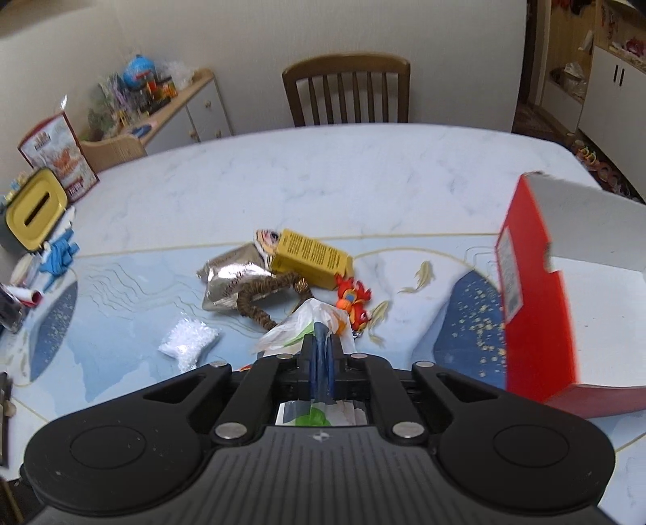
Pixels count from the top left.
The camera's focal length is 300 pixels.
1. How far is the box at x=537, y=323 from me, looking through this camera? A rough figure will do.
19 cm
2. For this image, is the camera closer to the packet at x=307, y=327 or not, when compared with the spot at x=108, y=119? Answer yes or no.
Yes
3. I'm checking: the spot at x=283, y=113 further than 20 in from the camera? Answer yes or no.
Yes
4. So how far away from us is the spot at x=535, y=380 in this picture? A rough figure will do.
17 cm
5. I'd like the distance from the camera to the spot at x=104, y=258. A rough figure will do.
41 cm
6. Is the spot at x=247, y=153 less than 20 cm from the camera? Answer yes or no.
No
